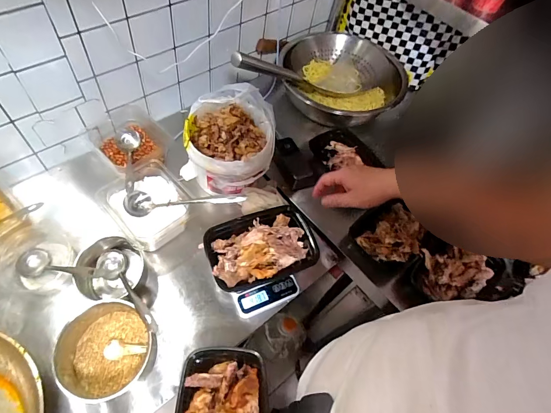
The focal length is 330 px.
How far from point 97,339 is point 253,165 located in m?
0.448

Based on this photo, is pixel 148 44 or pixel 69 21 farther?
pixel 148 44

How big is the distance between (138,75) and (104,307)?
20.98 inches

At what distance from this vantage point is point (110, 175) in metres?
0.760

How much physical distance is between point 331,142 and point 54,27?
680 millimetres

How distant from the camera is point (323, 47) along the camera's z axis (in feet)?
3.476

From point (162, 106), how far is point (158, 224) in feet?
1.185

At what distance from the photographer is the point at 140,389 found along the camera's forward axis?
1.920ft

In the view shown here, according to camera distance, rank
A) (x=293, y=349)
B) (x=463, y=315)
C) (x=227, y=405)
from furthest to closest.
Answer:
(x=293, y=349)
(x=227, y=405)
(x=463, y=315)

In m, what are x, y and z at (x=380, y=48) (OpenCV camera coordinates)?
(0.316, -0.484, 1.044)

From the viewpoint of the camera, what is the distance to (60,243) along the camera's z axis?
67.7 centimetres

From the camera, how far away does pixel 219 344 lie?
65.4 cm

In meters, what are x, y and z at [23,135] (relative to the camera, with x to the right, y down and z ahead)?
(-0.541, -0.153, 0.656)

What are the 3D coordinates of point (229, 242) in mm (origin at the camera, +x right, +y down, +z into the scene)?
(-95, 73, 659)

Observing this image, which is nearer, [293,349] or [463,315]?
[463,315]

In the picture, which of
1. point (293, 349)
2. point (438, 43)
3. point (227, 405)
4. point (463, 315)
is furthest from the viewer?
point (293, 349)

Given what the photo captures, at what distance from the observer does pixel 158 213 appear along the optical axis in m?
0.692

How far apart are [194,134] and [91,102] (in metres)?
0.251

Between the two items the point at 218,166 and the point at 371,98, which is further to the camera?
the point at 371,98

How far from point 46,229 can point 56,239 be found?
29mm

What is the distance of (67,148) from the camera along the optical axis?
2.481 ft

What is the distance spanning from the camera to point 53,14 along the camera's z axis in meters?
0.540

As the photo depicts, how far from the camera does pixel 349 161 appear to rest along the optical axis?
871 mm
